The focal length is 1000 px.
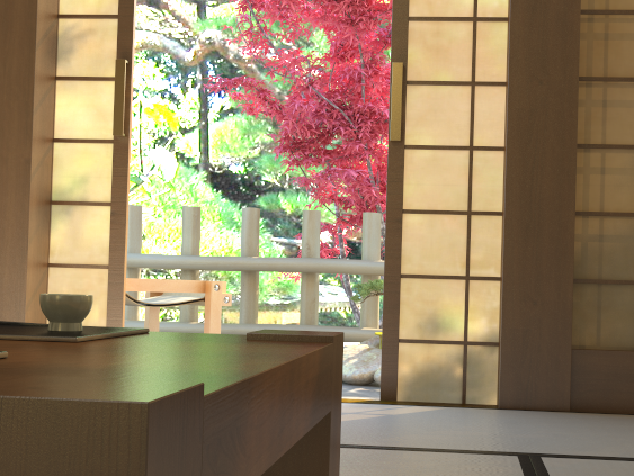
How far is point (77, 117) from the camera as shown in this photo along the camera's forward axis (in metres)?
4.06

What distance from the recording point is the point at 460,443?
2713 mm

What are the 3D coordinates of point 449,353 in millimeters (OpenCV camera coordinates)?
(510, 445, 3797)

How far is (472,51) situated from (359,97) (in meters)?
3.25

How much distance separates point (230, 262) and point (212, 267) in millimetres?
125

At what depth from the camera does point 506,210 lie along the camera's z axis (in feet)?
11.8

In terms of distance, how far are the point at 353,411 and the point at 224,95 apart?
7.10m

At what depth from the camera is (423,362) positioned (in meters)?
3.81

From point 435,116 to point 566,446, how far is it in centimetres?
156

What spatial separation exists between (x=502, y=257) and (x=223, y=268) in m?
3.15

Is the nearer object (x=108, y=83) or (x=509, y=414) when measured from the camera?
(x=509, y=414)

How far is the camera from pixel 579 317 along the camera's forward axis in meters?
3.63

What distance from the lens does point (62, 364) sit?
0.97 m

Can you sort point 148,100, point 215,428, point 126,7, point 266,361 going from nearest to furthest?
point 215,428 < point 266,361 < point 126,7 < point 148,100

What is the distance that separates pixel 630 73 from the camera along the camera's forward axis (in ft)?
12.0

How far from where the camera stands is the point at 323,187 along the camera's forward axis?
23.6ft

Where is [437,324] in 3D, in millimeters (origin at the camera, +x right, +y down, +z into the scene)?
(463, 333, 3812)

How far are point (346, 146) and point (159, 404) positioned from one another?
6590mm

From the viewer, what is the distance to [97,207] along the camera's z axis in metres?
4.03

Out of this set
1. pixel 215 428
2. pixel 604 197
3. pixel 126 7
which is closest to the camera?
pixel 215 428

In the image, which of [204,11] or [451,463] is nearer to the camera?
[451,463]

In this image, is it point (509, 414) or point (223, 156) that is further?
point (223, 156)

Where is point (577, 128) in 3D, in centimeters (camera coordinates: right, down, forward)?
(94, -39, 357)
